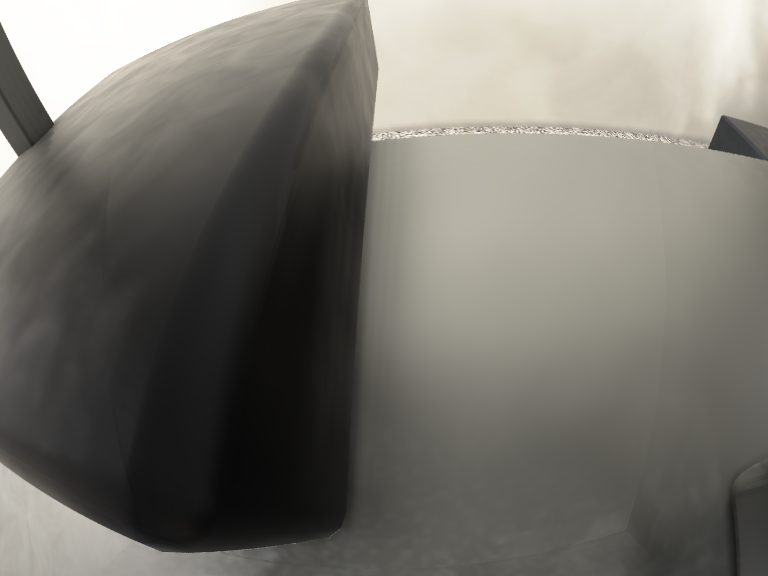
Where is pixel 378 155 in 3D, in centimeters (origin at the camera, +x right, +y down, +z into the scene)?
(-0.5, -12.9, 33.4)

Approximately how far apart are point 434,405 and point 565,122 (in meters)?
1.467

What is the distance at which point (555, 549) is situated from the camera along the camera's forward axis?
131 millimetres

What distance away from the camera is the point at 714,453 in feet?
0.442

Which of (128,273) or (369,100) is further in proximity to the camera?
(369,100)

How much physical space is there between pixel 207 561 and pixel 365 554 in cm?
9.3

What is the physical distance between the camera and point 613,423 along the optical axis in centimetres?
16.4

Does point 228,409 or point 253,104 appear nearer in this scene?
point 228,409

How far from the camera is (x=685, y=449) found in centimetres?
14.3

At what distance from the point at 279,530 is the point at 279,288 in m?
0.071

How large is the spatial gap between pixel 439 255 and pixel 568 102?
134.2 centimetres

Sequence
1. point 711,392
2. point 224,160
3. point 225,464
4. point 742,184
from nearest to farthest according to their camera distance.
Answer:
point 225,464, point 224,160, point 711,392, point 742,184

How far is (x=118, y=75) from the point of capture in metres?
0.335

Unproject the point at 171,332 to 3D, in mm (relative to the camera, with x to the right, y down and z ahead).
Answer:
(-45, 10, 67)

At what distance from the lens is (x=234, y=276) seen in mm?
81

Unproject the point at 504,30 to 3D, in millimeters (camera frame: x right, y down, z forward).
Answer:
(413, -883, 957)

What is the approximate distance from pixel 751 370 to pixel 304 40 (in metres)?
0.386

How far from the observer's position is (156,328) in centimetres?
6.7

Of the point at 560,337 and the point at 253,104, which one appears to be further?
the point at 560,337

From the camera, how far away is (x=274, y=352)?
0.304 ft

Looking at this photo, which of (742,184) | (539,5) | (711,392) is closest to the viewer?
(711,392)

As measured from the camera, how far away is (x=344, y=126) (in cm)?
20.0

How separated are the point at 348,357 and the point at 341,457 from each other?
0.170ft
